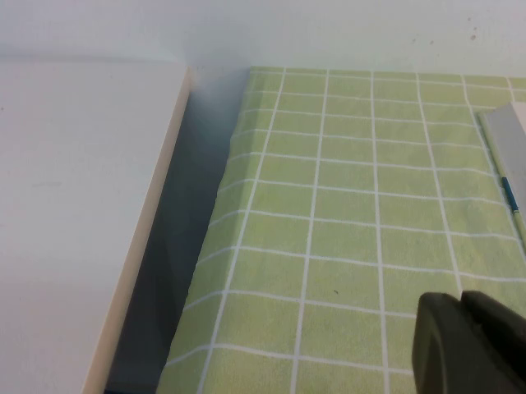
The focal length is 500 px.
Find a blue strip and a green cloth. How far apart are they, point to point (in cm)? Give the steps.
Blue strip: at (506, 186), depth: about 37.3 cm
Green cloth: at (357, 207), depth: about 36.1 cm
Offset in the image plane: about 11.4 cm
Depth offset = 37.3 - 36.1 = 1.2 cm
Straight-line distance = sqrt(offset in the image plane^2 + depth offset^2) = sqrt(11.4^2 + 1.2^2) = 11.5 cm
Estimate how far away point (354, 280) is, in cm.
30.7
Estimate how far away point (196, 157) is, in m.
0.611
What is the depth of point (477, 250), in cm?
32.9
